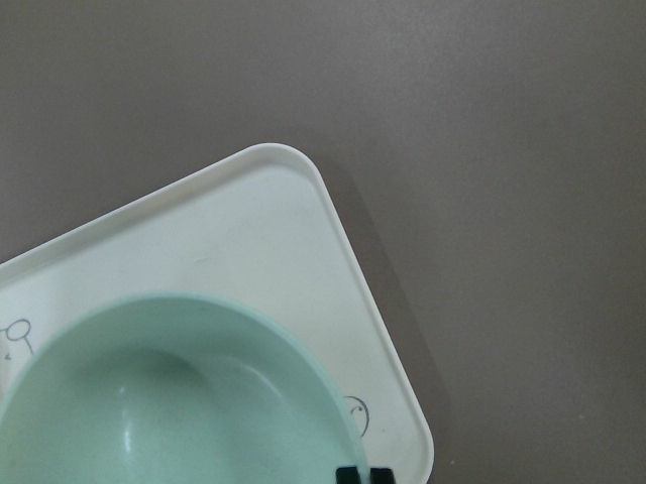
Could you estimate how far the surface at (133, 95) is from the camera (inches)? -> The photo places the surface at (133, 95) at a depth of 12.1 in.
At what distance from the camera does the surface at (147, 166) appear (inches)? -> The distance from the camera to the surface at (147, 166) is 11.9 in.
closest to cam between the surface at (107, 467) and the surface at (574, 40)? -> Of the surface at (574, 40) and the surface at (107, 467), the one nearer the lens is the surface at (107, 467).
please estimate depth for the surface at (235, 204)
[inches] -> The depth of the surface at (235, 204) is 11.4 in.
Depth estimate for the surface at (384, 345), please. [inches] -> The depth at the surface at (384, 345) is 10.6 in.
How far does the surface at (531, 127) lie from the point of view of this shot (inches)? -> From the lens, the surface at (531, 127) is about 10.5 in away.
